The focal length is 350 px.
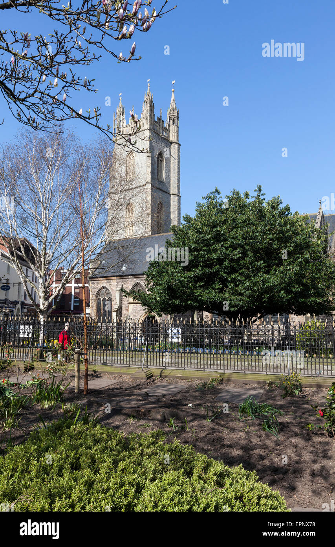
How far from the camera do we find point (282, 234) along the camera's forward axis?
2358 centimetres

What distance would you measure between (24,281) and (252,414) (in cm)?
1656

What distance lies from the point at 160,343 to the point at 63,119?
10248 millimetres

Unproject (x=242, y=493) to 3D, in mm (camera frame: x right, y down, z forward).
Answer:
(736, 2157, 3424)

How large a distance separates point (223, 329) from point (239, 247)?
11.5 m

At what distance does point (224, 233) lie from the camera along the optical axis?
79.8 ft

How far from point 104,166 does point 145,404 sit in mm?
16377

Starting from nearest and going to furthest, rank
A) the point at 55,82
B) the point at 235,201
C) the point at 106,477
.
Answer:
the point at 106,477 < the point at 55,82 < the point at 235,201

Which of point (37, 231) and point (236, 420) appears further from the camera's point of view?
point (37, 231)

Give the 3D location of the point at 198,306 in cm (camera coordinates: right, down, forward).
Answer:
(219, 228, 2428)

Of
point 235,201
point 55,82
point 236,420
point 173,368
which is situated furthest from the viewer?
point 235,201

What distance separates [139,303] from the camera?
3566cm

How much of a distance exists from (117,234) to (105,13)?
1842 centimetres

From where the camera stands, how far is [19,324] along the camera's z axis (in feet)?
50.3

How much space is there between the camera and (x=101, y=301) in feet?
129

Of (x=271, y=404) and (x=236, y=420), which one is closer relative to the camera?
(x=236, y=420)

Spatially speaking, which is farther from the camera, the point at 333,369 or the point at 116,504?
the point at 333,369

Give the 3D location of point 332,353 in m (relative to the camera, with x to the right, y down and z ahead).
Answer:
(5.59, 2.73, 11.84)

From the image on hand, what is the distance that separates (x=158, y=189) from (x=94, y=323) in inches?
1458

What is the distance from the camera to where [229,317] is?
25.0 meters

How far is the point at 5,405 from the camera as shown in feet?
22.2

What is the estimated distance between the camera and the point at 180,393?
9516mm
